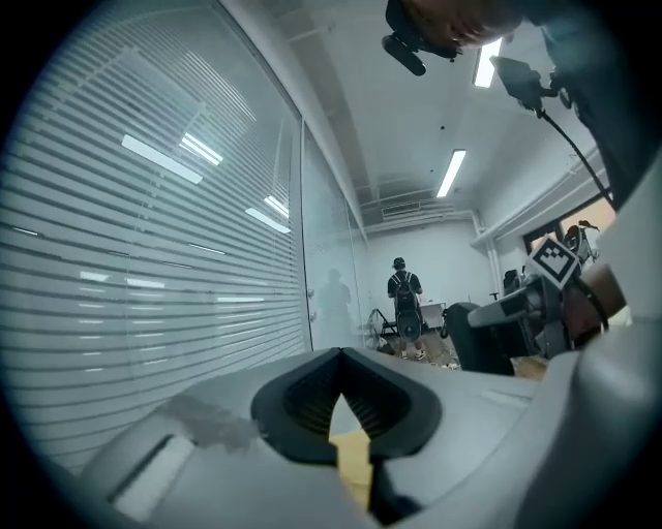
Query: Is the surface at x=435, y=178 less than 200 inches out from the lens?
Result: yes
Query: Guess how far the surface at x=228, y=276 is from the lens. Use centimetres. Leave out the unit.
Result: 32.5
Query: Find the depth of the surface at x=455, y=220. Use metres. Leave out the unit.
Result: 3.226
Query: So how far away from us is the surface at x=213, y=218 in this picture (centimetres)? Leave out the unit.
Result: 30.2
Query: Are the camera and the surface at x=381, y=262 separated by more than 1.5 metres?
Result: yes
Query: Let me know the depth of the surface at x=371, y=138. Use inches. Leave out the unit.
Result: 78.5
